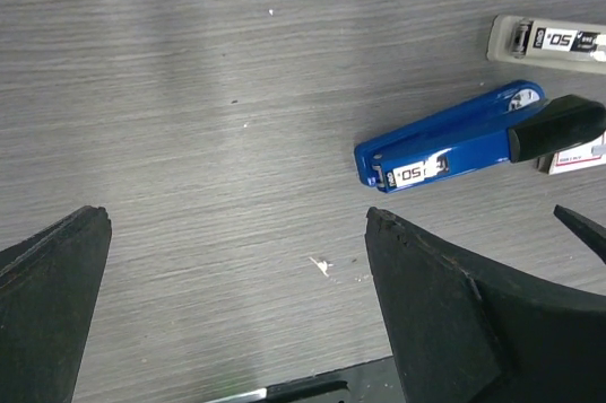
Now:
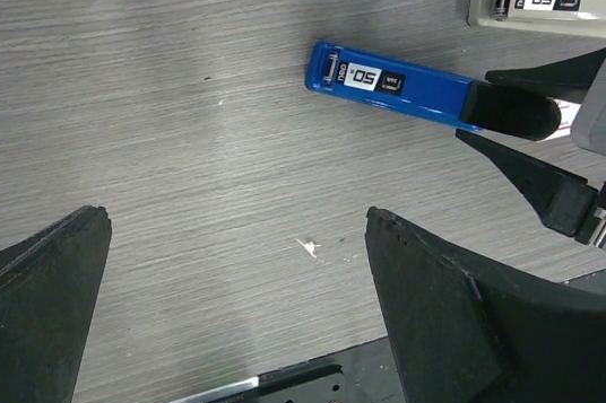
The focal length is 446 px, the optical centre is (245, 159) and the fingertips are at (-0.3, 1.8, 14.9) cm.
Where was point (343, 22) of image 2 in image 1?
[366, 52]
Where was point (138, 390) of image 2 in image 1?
[151, 395]
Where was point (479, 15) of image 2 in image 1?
[498, 51]
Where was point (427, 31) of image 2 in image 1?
[447, 63]
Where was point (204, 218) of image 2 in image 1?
[223, 234]
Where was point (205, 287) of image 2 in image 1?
[220, 299]
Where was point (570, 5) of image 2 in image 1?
[587, 46]
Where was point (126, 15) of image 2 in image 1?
[162, 39]
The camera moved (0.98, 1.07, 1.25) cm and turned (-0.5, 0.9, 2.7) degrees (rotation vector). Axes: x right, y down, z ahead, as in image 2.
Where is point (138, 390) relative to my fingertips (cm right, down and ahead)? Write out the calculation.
Match in image 1: (151, 395)
Lens distortion: small
Without the rotation = (151, 395) rotated by (0.5, -0.9, -2.7) degrees = (155, 395)
Parallax in x = 155 − 138 = 17 px
Pixels from centre = 155 − 245 = -90 px
Depth = (focal length × move right − pixels from centre × move ahead) / parallax = (446 × 0.98 − (-90) × 1.25) / 17 = (437.08 − (-112.5)) / 17 = 549.58 / 17 = 32.3 cm
Right of the camera ≈ -7.8 cm
Down from the camera ≈ 16.9 cm
Offset = (right, down, depth) − fingertips = (-7.8, 16.9, 32.3) − (-0.3, 1.8, 14.9) = (-7.5, 15.1, 17.4) cm
Between the fingers? no
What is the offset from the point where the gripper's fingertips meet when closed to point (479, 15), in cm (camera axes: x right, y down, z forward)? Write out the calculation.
Match in image 1: (498, 51)
Lens distortion: small
Without the rotation = (498, 51) rotated by (0.5, -0.9, -2.7) degrees = (484, 36)
Parallax in y = 36 − 15 = 21 px
Pixels from centre = 36 − 159 = -123 px
Depth = (focal length × move down − pixels from centre × move ahead) / parallax = (446 × 1.07 − (-123) × 1.25) / 21 = (477.22 − (-153.75)) / 21 = 630.97 / 21 = 30.0 cm
Right of the camera ≈ 16.0 cm
Down from the camera ≈ -9.8 cm
Offset = (right, down, depth) − fingertips = (16.0, -9.8, 30.0) − (-0.3, 1.8, 14.9) = (16.3, -11.6, 15.1) cm
Between the fingers? no
